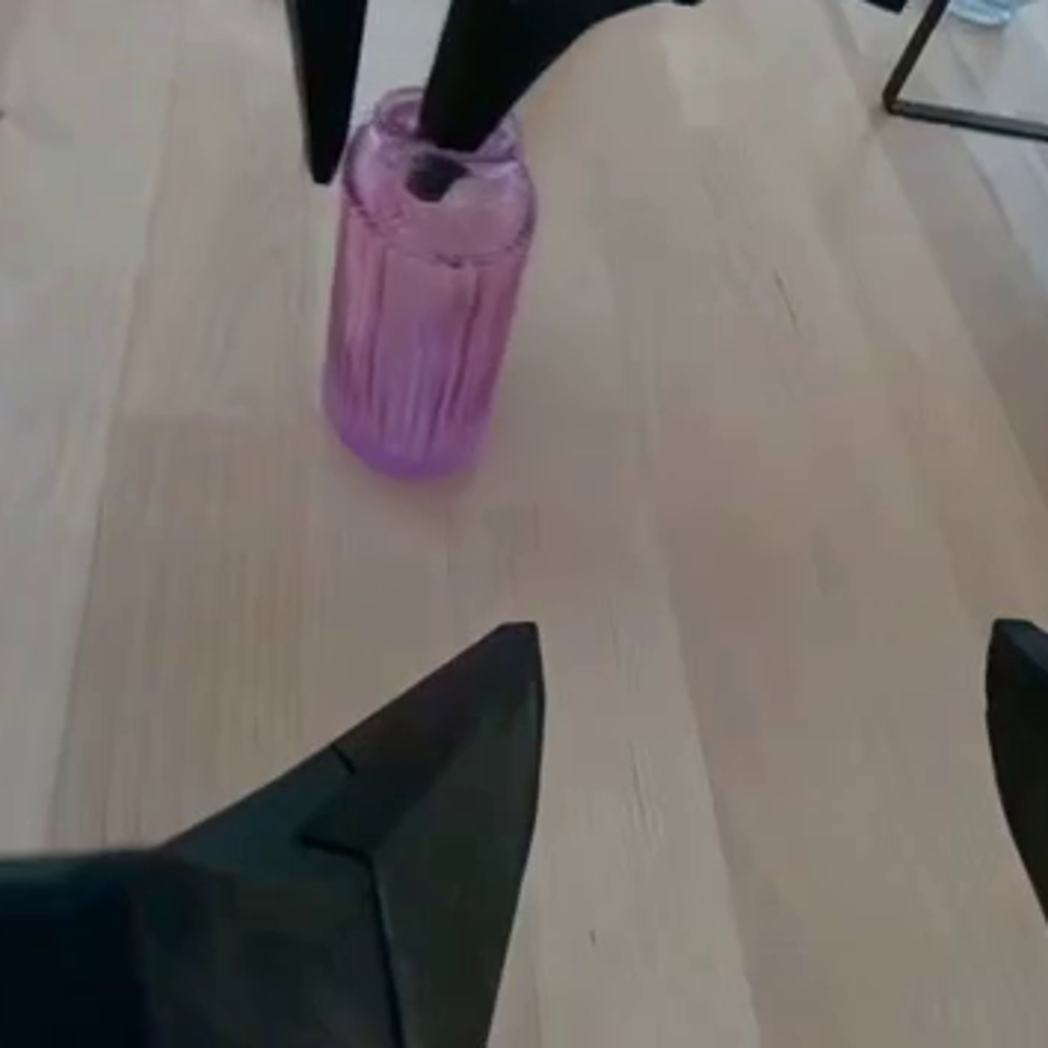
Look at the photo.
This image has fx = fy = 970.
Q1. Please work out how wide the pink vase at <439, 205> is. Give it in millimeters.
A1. ~42 mm

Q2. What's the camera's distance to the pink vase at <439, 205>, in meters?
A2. ~0.210 m

